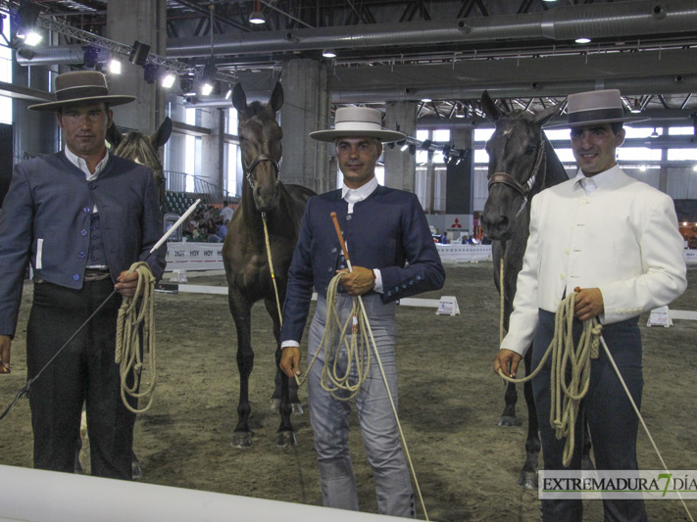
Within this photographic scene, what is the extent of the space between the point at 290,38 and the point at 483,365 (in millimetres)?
13711

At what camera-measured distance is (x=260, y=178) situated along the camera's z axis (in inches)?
171

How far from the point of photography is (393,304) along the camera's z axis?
2.74 m

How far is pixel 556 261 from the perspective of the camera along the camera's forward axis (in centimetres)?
243

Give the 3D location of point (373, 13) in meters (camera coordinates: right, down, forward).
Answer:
(0.69, -7.02, 19.45)

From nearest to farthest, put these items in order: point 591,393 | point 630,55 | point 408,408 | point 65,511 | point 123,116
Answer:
point 65,511, point 591,393, point 408,408, point 123,116, point 630,55

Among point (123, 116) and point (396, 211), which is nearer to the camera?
point (396, 211)

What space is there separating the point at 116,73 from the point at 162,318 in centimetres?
754

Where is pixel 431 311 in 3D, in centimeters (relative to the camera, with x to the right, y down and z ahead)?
(132, 81, 1089)

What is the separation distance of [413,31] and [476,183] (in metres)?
33.1

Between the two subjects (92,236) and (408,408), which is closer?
(92,236)

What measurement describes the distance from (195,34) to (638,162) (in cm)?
3149

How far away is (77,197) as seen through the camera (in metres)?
2.62

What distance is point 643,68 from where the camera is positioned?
19.1 metres

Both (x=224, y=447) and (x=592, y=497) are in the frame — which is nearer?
(x=592, y=497)

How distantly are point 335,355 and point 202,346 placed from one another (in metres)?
5.18

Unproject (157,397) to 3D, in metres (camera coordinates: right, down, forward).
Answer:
(-1.52, 1.09, 5.45)

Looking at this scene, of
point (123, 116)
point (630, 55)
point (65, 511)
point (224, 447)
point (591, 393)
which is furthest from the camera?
point (630, 55)

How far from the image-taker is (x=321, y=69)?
67.6 feet

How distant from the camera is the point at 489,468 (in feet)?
13.0

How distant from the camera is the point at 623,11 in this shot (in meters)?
14.2

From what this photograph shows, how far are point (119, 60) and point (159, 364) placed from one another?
10.2m

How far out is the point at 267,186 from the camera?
432 cm
